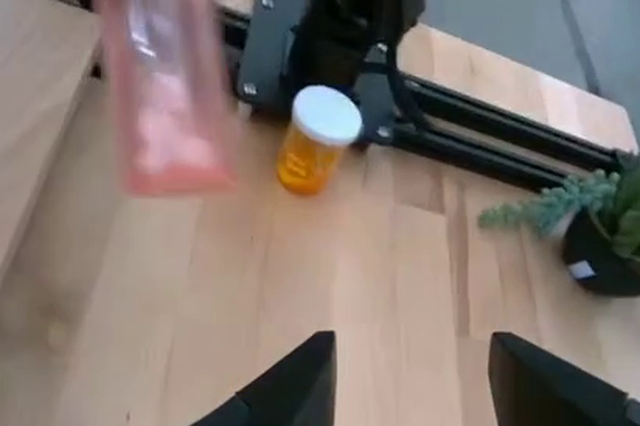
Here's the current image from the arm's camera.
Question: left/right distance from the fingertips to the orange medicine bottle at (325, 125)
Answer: Roughly 0.034 m to the left.

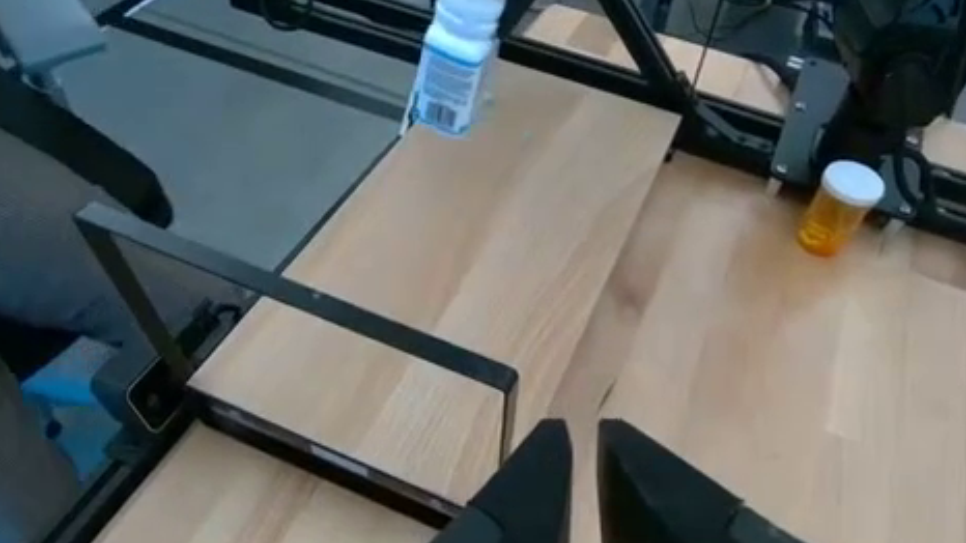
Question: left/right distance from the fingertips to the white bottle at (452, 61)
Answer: Roughly 0.051 m to the left.

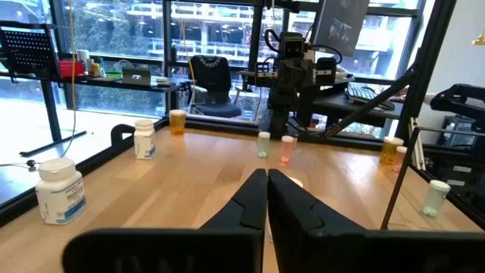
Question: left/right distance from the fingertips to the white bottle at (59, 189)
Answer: Roughly 0.258 m to the left.

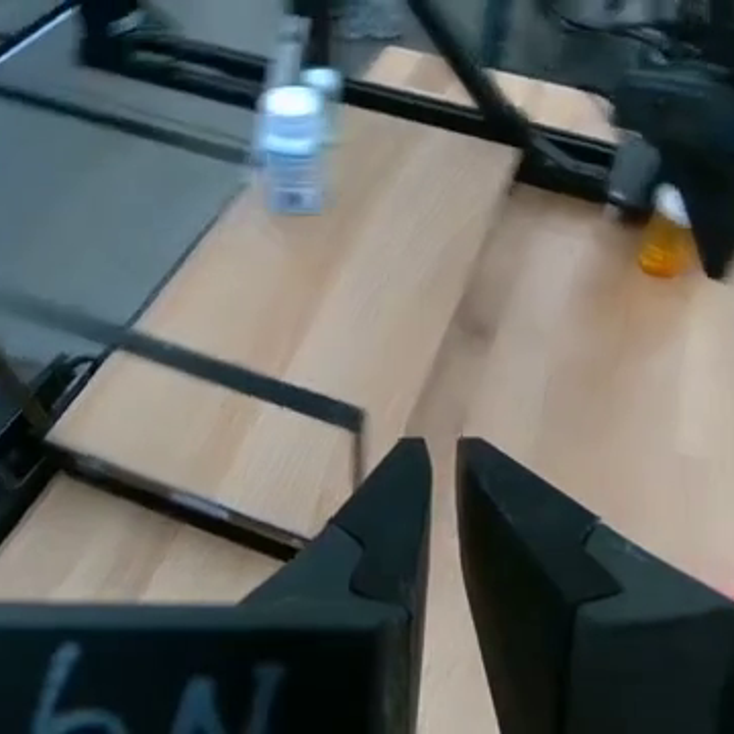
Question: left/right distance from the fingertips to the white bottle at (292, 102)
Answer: Roughly 0.075 m to the left.

